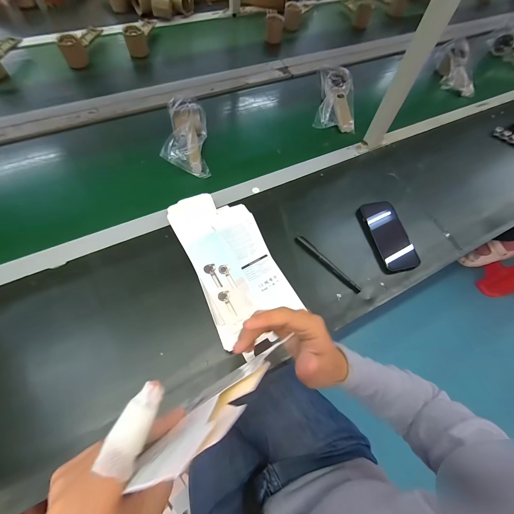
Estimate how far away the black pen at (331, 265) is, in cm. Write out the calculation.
Opposite edges: (296, 236), (359, 292)
Actual span across the view: about 15.6 cm
Span in pixels = sqrt((359 - 296)^2 + (292 - 236)^2) = 84 px
Focal length: about 250 px
Distance from the camera = focal length * actual span / span in pixels = 250 * 15.6 / 84 = 46.4 cm
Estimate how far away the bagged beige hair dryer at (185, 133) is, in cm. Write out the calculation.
Opposite edges: (183, 98), (189, 173)
Actual span across the view: about 16.3 cm
Span in pixels = sqrt((189 - 183)^2 + (173 - 98)^2) = 75 px
Distance from the camera = focal length * actual span / span in pixels = 250 * 16.3 / 75 = 54.3 cm
